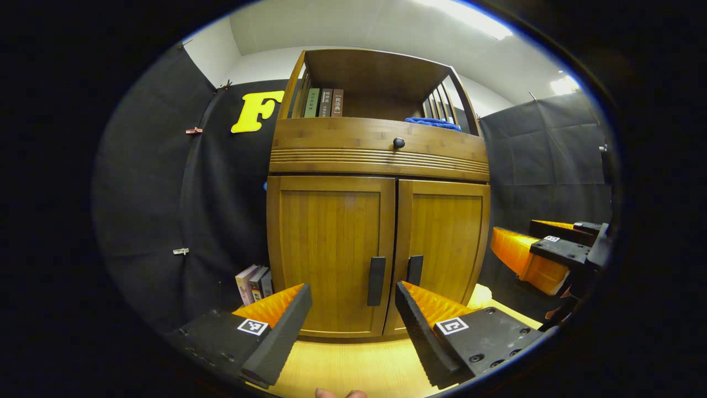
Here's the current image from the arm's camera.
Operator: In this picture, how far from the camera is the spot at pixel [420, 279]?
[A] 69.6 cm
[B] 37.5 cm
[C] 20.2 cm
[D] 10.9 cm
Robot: B
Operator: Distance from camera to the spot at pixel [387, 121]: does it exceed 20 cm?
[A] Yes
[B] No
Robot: A
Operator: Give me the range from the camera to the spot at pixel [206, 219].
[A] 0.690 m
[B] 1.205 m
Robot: A
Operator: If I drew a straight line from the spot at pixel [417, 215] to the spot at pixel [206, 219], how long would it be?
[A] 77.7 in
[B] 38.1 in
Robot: B
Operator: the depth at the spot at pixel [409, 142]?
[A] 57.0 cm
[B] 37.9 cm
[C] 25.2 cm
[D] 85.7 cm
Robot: B
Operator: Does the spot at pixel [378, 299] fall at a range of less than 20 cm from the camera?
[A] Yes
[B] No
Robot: B
